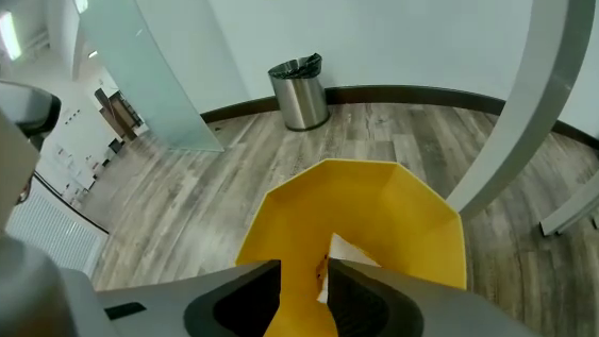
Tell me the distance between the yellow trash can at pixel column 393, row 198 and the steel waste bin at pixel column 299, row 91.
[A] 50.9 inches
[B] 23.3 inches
B
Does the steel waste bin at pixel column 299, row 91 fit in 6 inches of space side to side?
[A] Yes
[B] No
B
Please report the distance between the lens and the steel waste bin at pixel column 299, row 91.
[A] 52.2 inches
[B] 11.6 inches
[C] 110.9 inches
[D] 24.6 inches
D
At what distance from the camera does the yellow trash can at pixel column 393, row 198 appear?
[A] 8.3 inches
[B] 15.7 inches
A
